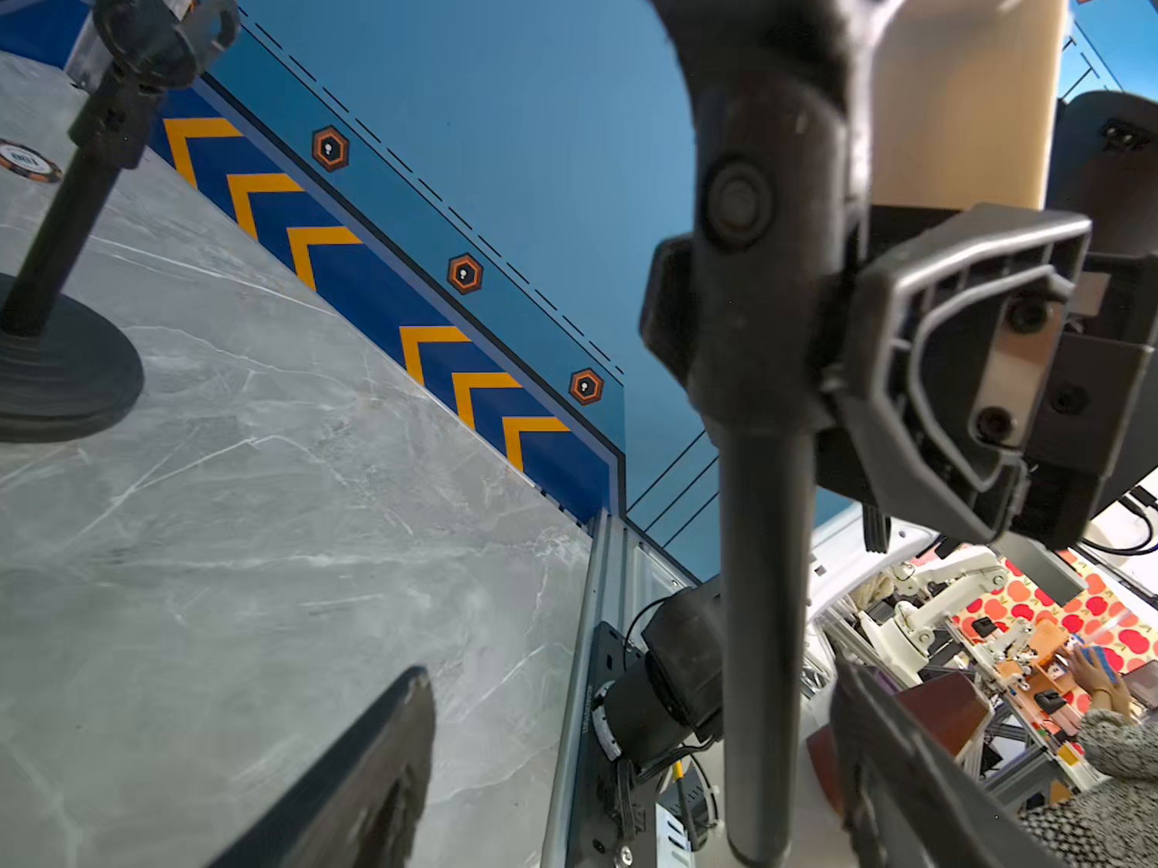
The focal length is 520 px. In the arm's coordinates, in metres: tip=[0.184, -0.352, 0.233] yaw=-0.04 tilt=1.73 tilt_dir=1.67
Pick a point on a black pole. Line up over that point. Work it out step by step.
Black pole: pixel (93, 176)
Where the gripper would land: (637, 690)
Error right in the image ≈ -0.265 m
Error up in the image ≈ 0.186 m
Image right, in the arm's axes = (cos(yaw), sin(yaw)) = (cos(-0.04), sin(-0.04)) = (0.999, -0.040)
Image up, in the arm's axes = (-sin(yaw), cos(yaw)) = (0.040, 0.999)
Move = error right × image right + error up × image up = -0.265 × (0.999, -0.040) + 0.186 × (0.040, 0.999) = (-0.257, 0.196) m
New position = tip + move = (0.184, -0.352) + (-0.257, 0.196) = (-0.073, -0.156) m
Distance to move = √((-0.257)² + 0.196²) = 0.323 m
Lined up already (within 0.02 m)? 0.323 ≥ 0.02, so no
